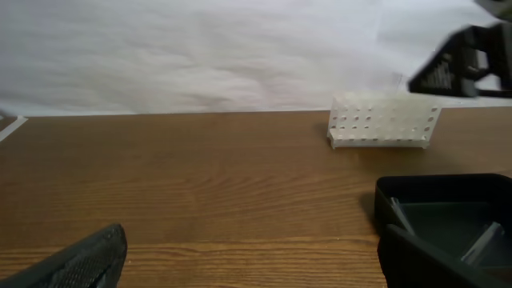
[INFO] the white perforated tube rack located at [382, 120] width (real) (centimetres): 9.5
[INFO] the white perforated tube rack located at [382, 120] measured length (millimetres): 187
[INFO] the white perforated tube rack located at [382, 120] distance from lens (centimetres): 46.1
